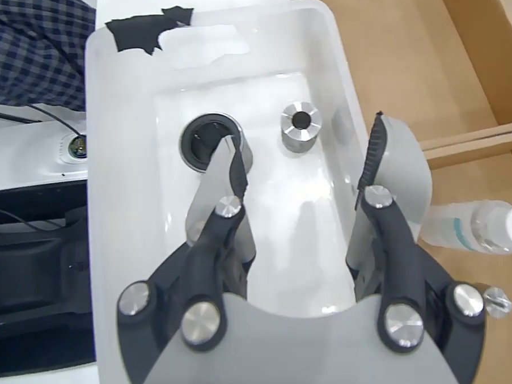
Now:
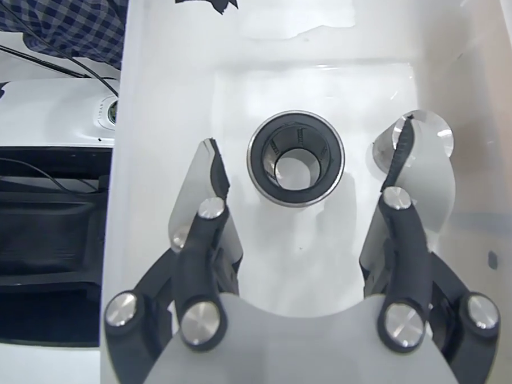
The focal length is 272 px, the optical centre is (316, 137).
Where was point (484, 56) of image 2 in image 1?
[327, 60]
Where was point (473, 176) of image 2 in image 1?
[339, 139]
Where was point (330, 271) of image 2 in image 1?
[259, 227]
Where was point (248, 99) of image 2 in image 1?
[184, 113]
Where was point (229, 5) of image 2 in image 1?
[155, 49]
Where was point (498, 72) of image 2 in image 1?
[333, 69]
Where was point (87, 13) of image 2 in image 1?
[40, 64]
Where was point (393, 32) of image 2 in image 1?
[279, 51]
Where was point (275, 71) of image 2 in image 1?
[202, 90]
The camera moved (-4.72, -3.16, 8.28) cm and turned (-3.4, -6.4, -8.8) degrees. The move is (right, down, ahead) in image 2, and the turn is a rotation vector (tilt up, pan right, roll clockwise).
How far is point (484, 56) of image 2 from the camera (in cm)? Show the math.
Match in image 1: (327, 60)
Lens distortion: too large to triangulate
Depth ≈ 14.8 cm
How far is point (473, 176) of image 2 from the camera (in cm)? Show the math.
Match in image 1: (339, 139)
Lens distortion: small
Corrected for the turn = (339, 139) rotated by (3.4, 6.4, 8.8) degrees = (371, 129)
Disparity in x = 371 - 473 = -102 px
Pixels from centre = 371 - 316 = 55 px
Depth = (focal length * move right - pixels from centre * move ahead) / disparity = (272 * (-4.72) - 55 * 8.28) / (-102) = (-1283.84 - 455.4) / (-102) = -1739.24 / (-102) = 17.1 cm
